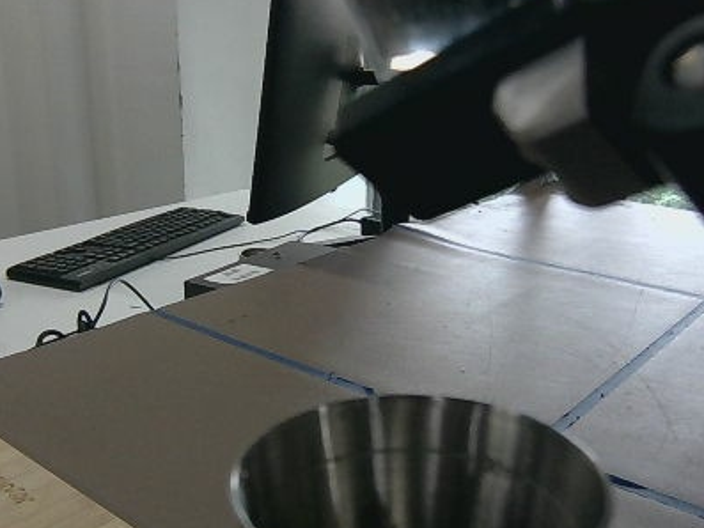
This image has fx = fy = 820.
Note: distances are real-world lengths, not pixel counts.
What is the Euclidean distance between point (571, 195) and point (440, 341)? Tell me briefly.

roughly 63.1 cm

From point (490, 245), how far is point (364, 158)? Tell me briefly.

They're about 92.7 cm apart.

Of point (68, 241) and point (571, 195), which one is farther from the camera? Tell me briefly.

Point (68, 241) lies farther out.

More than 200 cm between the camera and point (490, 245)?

no

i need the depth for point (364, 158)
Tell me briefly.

12.0 cm, roughly.

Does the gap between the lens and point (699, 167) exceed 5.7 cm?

yes

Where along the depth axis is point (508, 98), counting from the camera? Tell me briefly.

Roughly 10.1 cm.

